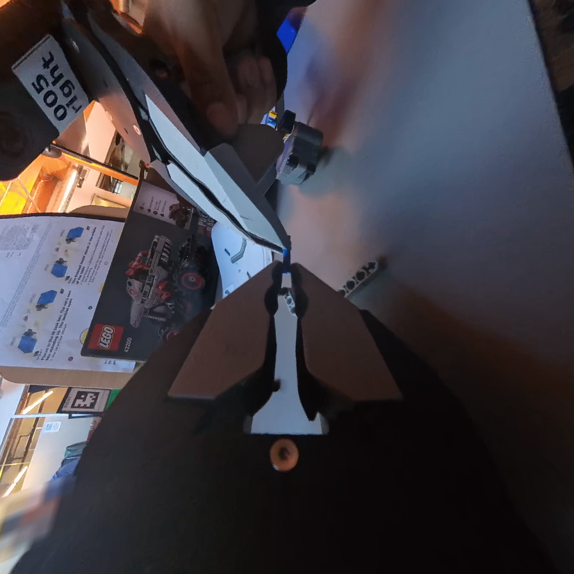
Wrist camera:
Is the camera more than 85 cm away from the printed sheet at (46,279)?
No

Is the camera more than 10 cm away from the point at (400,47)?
Yes

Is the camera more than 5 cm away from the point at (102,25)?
Yes

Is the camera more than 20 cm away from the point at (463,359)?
No

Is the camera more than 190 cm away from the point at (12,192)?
Yes

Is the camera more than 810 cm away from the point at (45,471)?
No

